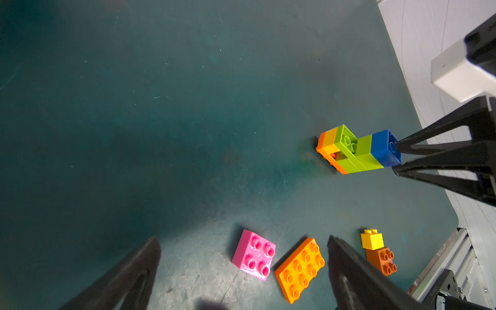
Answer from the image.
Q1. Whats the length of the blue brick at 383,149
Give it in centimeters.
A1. 4.1 centimeters

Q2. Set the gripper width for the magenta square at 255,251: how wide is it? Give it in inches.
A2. 1.4 inches

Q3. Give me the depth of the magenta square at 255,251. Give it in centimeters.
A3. 16.4 centimeters

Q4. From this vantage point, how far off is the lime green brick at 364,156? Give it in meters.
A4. 0.222 meters

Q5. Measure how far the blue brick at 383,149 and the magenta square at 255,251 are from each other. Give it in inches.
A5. 7.2 inches

